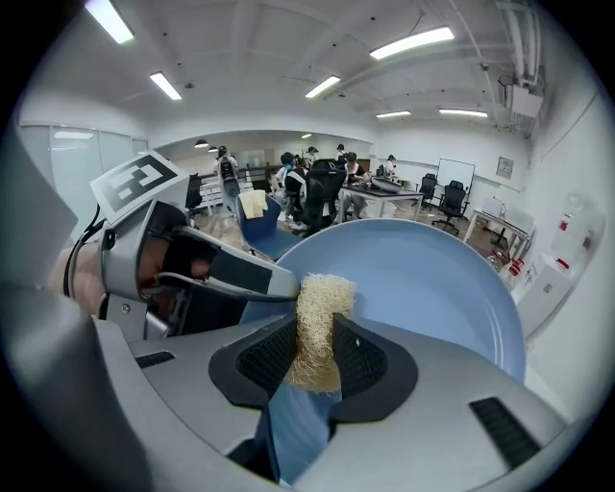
Q1. depth check: pixel column 300, row 233 beyond pixel column 401, row 205? Reply YES or NO.
A1. NO.

Q2. What distance is there between pixel column 300, row 233 and pixel column 419, row 135?
A2. 5.66 m.

Q3. Is it pixel column 257, row 173 or pixel column 430, row 198 that's closer to the camera?
A3. Pixel column 430, row 198.

Q4. distance from camera to pixel column 415, row 157?
A4. 4.23 m.

